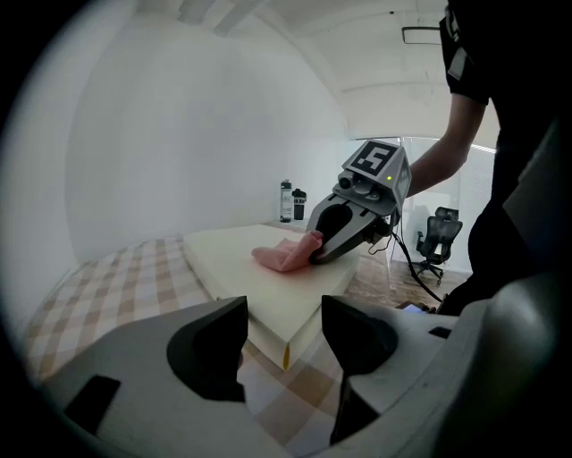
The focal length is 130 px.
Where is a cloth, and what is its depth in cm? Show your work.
Position in the image: (283, 256)
Edge pixels: (259, 264), (321, 245)
Size in pixels = sqrt((321 - 259)^2 + (264 - 245)^2) = 65 px
True size ≈ 8.3 cm
Depth = focal length * true size / size in pixels = 130 * 8.3 / 65 = 16.6 cm
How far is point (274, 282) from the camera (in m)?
0.12
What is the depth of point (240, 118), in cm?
56.5
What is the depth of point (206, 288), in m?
0.19
